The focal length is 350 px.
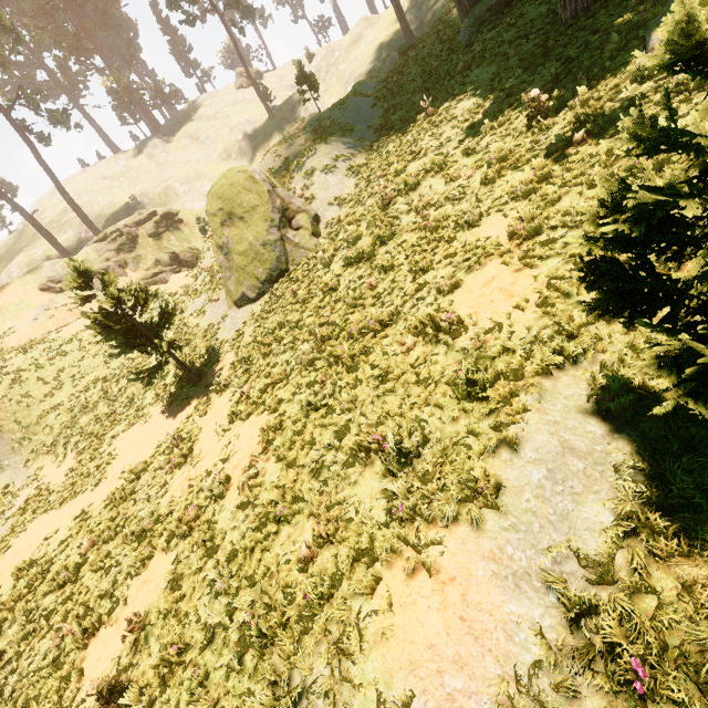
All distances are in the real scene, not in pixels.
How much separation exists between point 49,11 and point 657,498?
9977 centimetres

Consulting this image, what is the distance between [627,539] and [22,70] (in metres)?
118

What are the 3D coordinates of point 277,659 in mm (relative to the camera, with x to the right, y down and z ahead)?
(-986, 3922, 4539)

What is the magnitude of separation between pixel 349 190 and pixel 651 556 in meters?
15.6

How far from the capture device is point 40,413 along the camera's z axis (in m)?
19.1

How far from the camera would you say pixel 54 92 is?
73.2 m

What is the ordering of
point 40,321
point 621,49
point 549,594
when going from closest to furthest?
point 549,594 → point 621,49 → point 40,321

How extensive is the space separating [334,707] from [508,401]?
377cm

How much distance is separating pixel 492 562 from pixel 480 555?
13 cm

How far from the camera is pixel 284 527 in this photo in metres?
5.85

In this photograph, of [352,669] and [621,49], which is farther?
[621,49]

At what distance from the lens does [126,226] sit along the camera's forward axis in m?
36.3

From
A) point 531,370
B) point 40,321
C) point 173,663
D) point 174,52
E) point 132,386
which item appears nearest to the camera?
point 531,370

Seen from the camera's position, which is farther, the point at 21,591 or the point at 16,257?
the point at 16,257

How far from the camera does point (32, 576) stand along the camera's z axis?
30.8 feet

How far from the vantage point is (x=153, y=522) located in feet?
28.2

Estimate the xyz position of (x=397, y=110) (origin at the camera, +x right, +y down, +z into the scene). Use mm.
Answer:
(2293, -12801, 18578)

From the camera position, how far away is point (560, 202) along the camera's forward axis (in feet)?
22.9

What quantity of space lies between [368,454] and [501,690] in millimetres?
3010

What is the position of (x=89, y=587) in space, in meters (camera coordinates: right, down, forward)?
(-6.16, 5.44, 8.23)

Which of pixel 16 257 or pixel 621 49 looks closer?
pixel 621 49

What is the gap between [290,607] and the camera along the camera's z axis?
4.77 metres

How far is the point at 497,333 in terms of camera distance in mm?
5461
